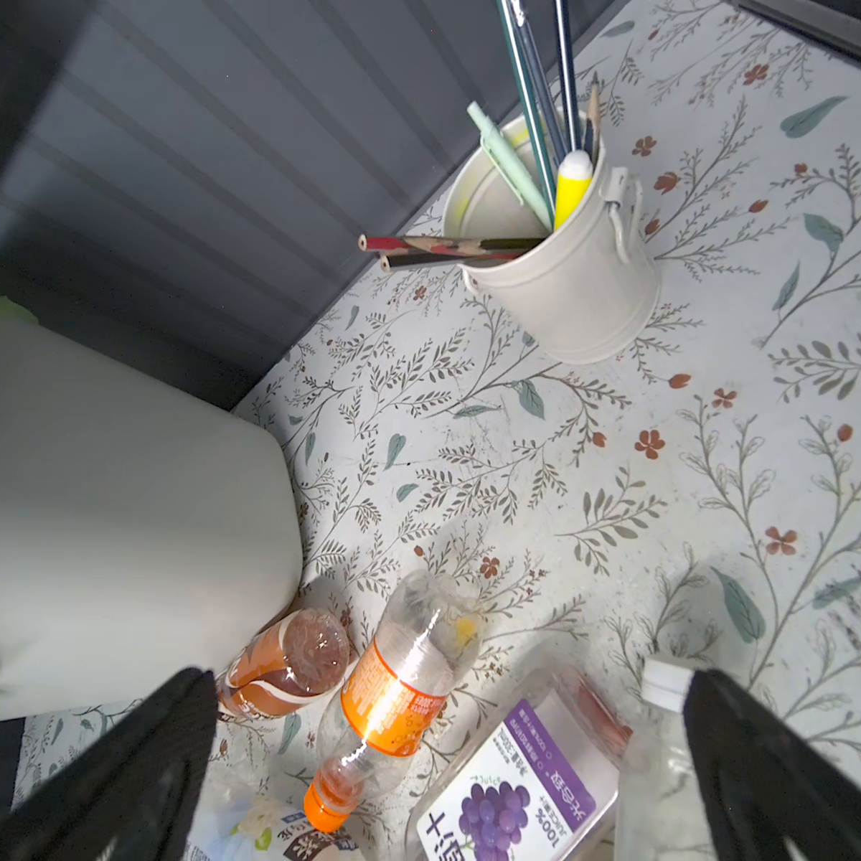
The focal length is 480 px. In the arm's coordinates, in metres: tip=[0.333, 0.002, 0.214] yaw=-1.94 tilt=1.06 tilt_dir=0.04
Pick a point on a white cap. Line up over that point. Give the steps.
White cap: pixel (666, 679)
Spot straight below the gripper: (667, 682)
Error right in the image: about 0.000 m
Error up in the image: about 0.001 m
Image right, in the arm's axes = (cos(yaw), sin(yaw)) = (cos(-1.94), sin(-1.94)) = (-0.361, -0.933)
Image up, in the arm's axes = (-sin(yaw), cos(yaw)) = (0.933, -0.361)
Move = error right * image right + error up * image up = 0.000 * (-0.361, -0.933) + 0.001 * (0.933, -0.361) = (0.001, 0.000) m
New position = tip + move = (0.333, 0.002) + (0.001, 0.000) = (0.334, 0.002) m
Length of the move = sqrt(0.001^2 + 0.000^2) = 0.001 m
Lined up already (within 0.02 m)? 0.001 < 0.02, so yes
